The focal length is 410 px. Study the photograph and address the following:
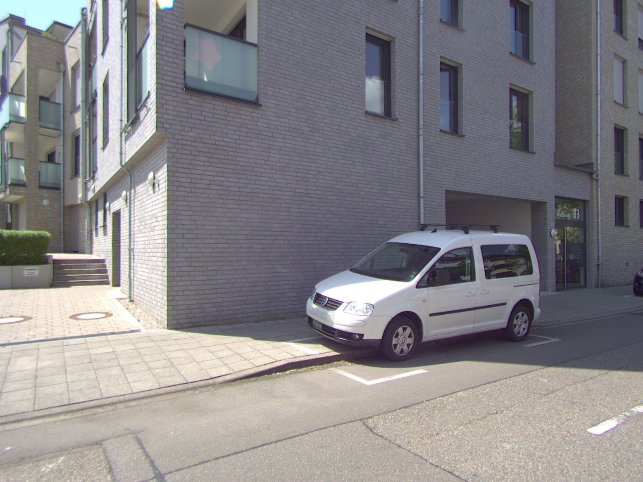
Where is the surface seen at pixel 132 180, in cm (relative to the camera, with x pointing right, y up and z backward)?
(-431, 132, -911)

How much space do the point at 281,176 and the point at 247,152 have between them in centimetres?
86

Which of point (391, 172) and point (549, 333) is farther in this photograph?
point (391, 172)

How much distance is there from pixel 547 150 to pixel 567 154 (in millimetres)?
3332

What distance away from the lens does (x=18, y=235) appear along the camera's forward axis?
11500 millimetres

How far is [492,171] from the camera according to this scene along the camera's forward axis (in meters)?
12.7

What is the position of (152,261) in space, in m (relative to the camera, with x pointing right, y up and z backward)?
(-3.20, -0.38, -7.58)

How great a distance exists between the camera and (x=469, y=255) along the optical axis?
659 cm

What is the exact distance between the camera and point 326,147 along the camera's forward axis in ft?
29.5

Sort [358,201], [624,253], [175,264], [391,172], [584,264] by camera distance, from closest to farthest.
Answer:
1. [175,264]
2. [358,201]
3. [391,172]
4. [584,264]
5. [624,253]

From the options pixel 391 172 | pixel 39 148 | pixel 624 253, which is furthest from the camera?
pixel 39 148

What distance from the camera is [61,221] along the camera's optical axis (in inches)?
737

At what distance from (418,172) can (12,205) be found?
20.1 meters

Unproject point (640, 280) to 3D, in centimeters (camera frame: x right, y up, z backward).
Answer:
(1034, -123, -1363)

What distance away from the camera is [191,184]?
719 centimetres

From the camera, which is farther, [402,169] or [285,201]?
[402,169]

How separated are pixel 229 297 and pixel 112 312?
2.34 metres

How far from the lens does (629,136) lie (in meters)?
18.9

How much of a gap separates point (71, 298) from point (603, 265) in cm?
1896

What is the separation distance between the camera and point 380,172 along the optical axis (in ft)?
32.7

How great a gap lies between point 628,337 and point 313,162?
652cm

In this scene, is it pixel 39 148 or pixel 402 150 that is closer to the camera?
pixel 402 150

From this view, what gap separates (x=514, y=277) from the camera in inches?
279
